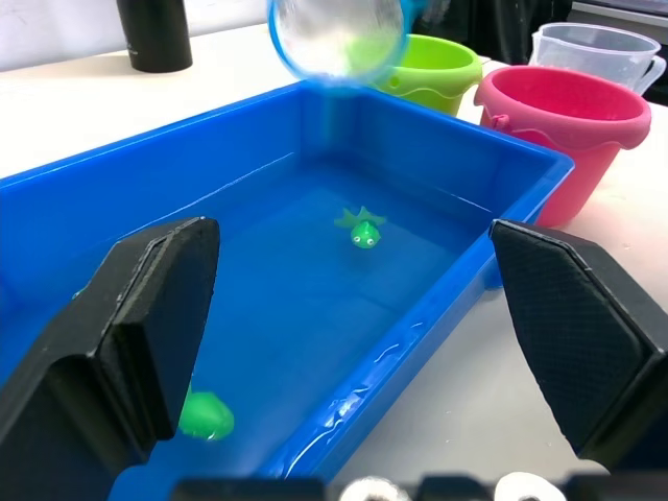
Comparing how far the point at x=550, y=395 and the point at x=280, y=228 are from the camera, the nearer is the point at x=550, y=395.
The point at x=550, y=395 and the point at x=460, y=388 are 13.4 cm apart.
Measured point to point, the point at x=616, y=296 and the point at x=616, y=464 are 2.6 cm apart.
From the lens, the point at x=616, y=296 is about 6.2 cm away.
The camera sees the point at x=460, y=388 at a depth of 20.0 cm.
The point at x=550, y=372 has a depth from the camera of 7.5 cm.
The actual distance between the point at x=550, y=372 and the point at x=331, y=253 is close to 19.4 cm.
